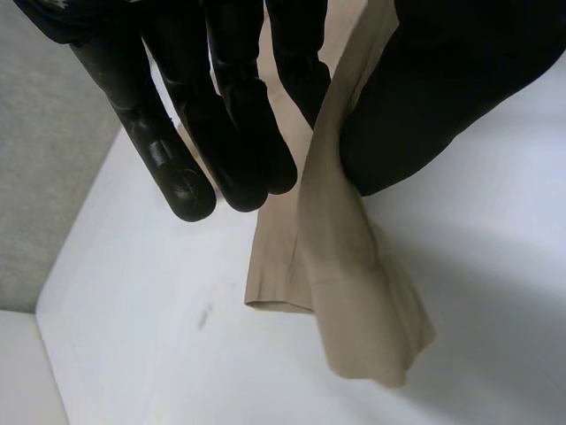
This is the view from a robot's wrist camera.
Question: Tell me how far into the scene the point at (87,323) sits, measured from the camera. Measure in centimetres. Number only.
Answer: 56.6

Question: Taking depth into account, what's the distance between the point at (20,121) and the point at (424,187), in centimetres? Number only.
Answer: 77.4

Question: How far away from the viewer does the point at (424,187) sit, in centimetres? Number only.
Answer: 25.5

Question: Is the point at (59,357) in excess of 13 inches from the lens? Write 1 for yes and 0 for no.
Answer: 1

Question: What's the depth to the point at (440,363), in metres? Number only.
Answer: 0.212

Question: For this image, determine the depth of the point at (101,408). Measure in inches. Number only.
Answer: 17.8

